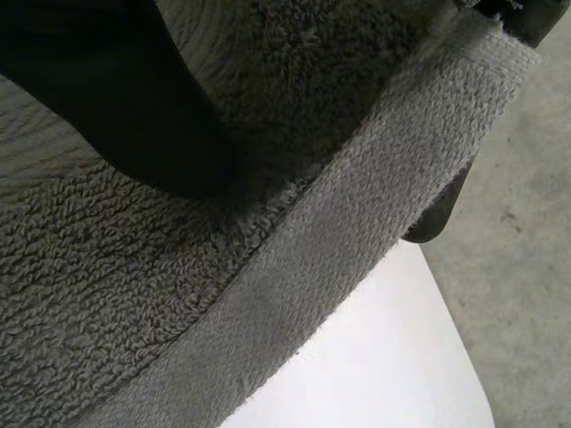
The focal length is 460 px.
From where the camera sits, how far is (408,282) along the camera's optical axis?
498 millimetres

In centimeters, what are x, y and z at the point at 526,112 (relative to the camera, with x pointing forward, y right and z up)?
(49.0, 25.5, 10.7)

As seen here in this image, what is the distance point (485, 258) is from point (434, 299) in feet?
0.248

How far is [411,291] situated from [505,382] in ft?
0.612

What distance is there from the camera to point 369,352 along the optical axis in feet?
1.299

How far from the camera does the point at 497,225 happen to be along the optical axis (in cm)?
52.3

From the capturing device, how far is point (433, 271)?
562 mm

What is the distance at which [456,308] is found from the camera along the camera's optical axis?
0.560m

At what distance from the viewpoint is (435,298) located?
54.2 centimetres

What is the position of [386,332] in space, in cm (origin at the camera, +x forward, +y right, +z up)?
(42.7, 9.5, -11.1)

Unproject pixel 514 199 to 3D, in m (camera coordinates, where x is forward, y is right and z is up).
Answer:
(0.510, 0.254, 0.016)

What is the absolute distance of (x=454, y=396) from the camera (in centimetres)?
48.1

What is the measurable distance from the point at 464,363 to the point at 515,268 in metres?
0.128

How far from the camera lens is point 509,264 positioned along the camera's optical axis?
52.4 centimetres

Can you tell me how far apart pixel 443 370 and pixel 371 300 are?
13.6cm

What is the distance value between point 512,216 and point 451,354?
0.170 meters

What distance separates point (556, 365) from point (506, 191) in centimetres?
21.0

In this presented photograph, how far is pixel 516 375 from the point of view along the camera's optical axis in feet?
1.779
